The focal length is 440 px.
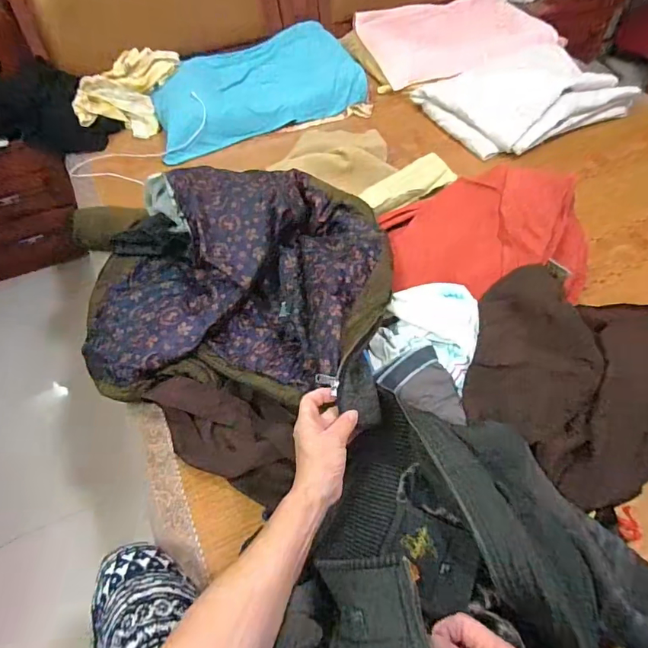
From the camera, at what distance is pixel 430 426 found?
0.56 metres

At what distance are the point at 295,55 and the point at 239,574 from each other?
143.6cm

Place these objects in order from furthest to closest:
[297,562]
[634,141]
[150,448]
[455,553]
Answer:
1. [634,141]
2. [150,448]
3. [455,553]
4. [297,562]

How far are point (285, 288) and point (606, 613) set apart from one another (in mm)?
619

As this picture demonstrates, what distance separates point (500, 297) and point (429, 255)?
0.17 meters

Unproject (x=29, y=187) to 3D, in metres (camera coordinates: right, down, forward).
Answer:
(-1.021, -0.472, 1.449)

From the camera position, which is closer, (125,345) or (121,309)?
(125,345)

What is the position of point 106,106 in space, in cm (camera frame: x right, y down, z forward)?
(-65.9, -65.7, 127.9)

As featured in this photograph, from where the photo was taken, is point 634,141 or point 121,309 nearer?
point 121,309

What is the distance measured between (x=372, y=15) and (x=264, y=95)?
0.58m

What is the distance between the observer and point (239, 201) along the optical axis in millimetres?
812

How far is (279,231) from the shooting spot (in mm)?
840

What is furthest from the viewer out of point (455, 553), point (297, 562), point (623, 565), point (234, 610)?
point (623, 565)

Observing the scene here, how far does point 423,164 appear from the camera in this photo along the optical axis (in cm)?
107.9

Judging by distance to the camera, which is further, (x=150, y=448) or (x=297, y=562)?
(x=150, y=448)

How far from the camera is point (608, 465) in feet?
2.28

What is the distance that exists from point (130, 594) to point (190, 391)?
0.994 feet

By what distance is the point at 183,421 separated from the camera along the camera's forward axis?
731 mm

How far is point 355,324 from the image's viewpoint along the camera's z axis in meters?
0.70

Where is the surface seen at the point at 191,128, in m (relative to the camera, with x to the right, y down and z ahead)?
(-0.395, -0.579, 1.269)

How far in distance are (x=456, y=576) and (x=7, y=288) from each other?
1670 millimetres

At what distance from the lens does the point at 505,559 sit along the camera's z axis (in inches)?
18.54

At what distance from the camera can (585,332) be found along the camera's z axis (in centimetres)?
71.8
